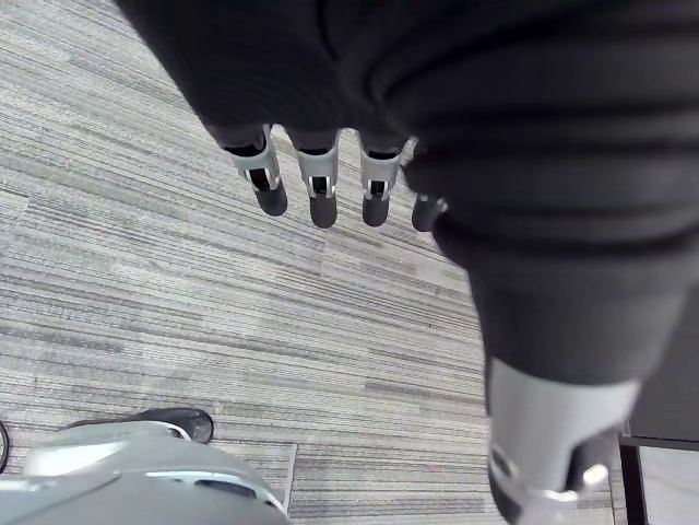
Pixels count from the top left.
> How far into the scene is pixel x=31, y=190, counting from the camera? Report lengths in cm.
About 49.6 cm from the camera.
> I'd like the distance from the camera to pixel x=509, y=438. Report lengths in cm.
Pixel x=509, y=438 sits about 6.2 cm away.
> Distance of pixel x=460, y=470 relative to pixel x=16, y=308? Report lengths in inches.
Just about 32.5 in.
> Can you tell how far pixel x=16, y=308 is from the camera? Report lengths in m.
It's roughly 0.458 m from the lens.
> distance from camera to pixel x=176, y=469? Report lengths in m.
About 0.201 m.
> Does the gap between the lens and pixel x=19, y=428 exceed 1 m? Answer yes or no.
No.
